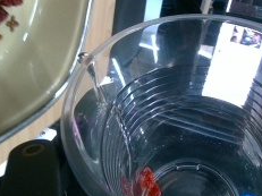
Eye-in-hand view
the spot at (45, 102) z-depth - 12.8cm
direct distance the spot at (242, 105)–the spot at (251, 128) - 1.4cm
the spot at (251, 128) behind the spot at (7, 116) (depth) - 2.3cm
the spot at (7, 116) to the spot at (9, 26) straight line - 4.4cm
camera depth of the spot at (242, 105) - 14.0cm
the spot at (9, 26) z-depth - 12.6cm
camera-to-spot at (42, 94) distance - 12.9cm
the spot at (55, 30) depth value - 13.5cm
